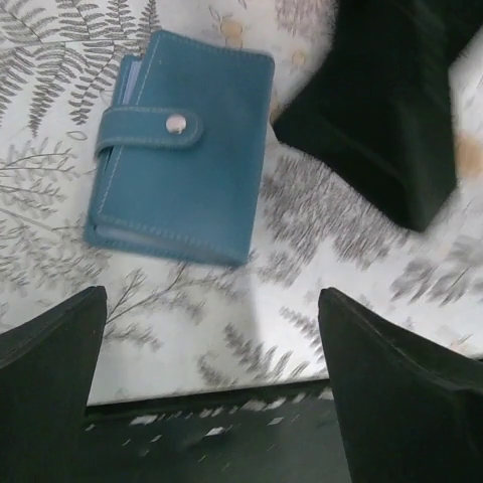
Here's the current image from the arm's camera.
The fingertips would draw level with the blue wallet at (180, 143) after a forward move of 7.9 centimeters.
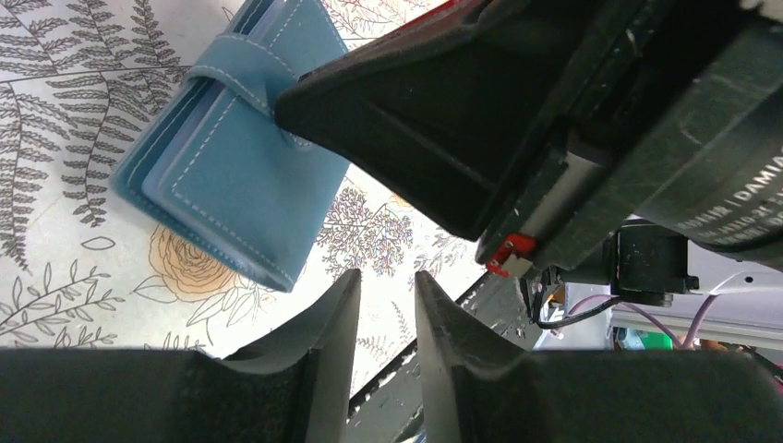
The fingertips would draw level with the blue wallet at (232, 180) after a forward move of 1.1 centimeters.
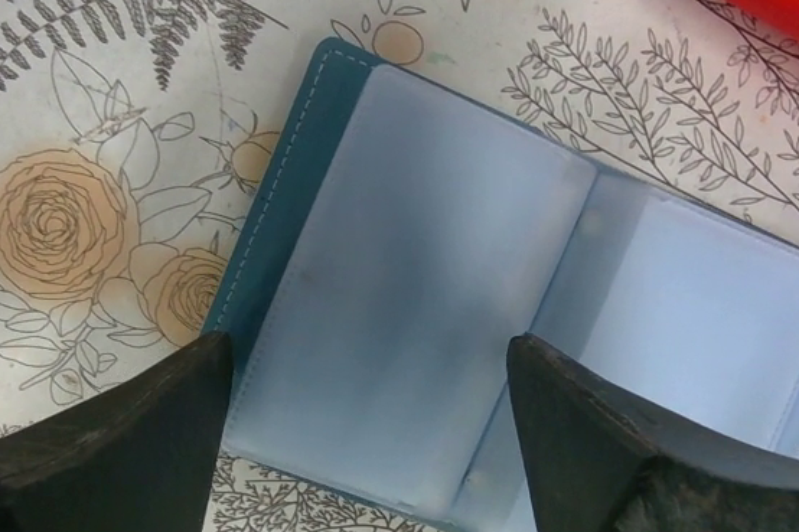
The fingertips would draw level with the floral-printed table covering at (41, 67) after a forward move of 5.8 centimeters.
